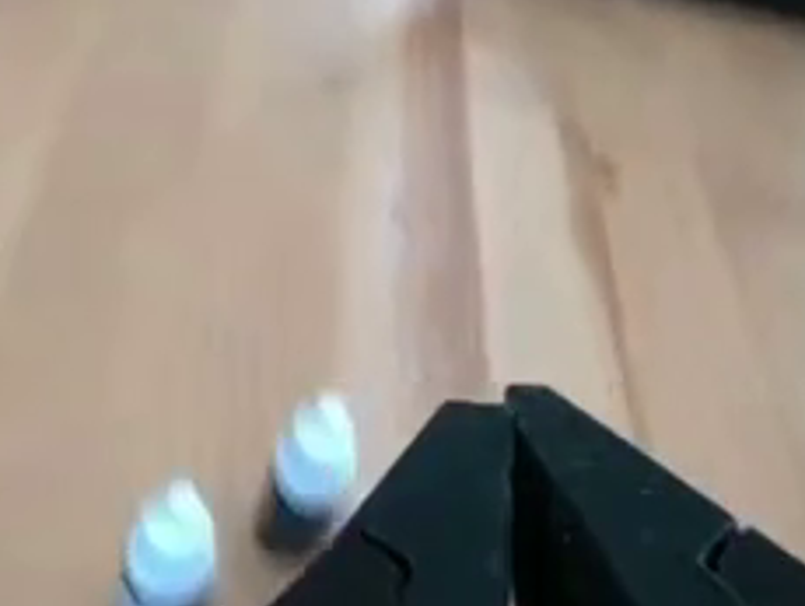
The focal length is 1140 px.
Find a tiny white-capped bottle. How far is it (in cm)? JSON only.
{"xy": [173, 530], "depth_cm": 22.4}
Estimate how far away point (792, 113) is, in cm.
48.5
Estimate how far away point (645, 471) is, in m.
0.084
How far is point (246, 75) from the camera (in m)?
0.409
